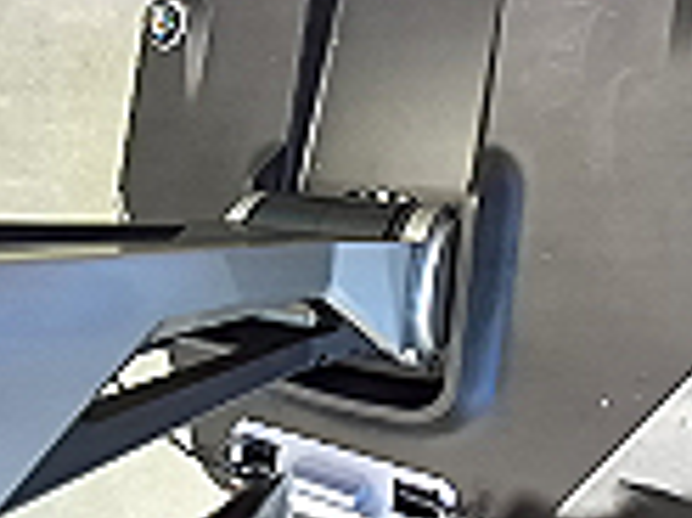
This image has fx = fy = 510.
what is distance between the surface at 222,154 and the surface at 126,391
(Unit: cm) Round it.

It's about 37 centimetres.

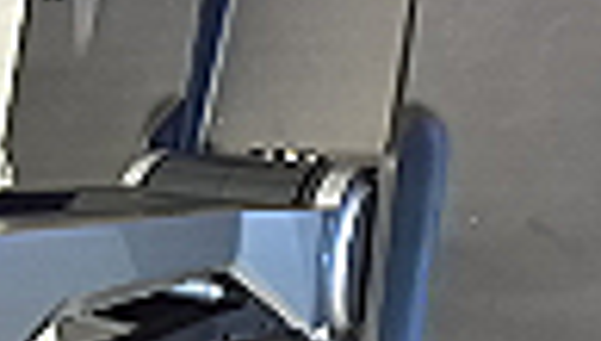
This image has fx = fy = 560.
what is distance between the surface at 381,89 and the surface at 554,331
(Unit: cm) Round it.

It's about 22 centimetres.

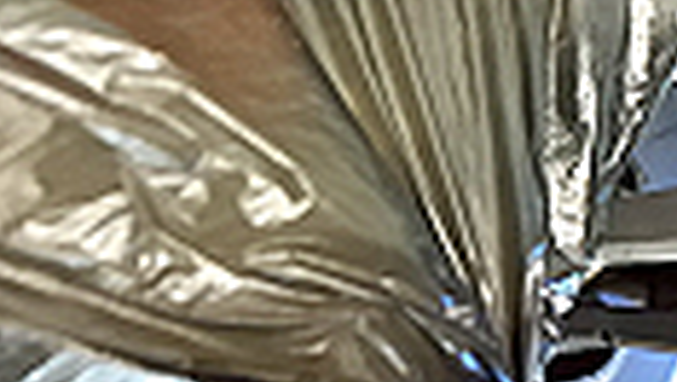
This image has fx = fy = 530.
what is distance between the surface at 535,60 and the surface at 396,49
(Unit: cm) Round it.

It's about 4 centimetres.

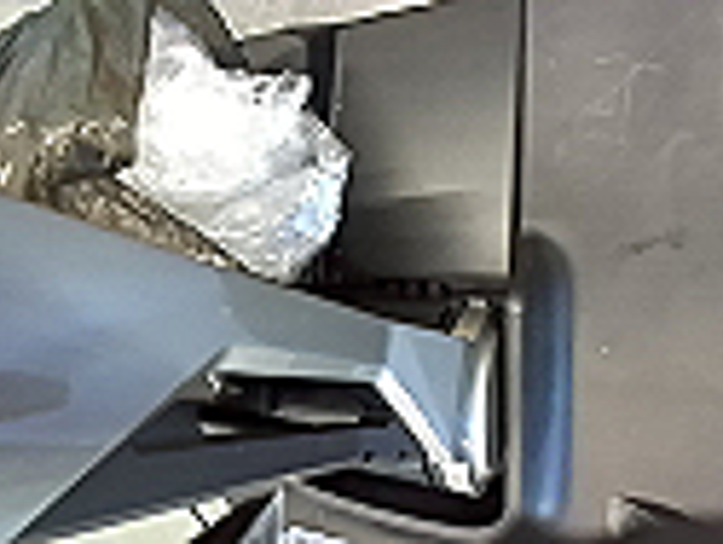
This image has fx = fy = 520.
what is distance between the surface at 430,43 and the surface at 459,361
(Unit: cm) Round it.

It's about 29 centimetres.

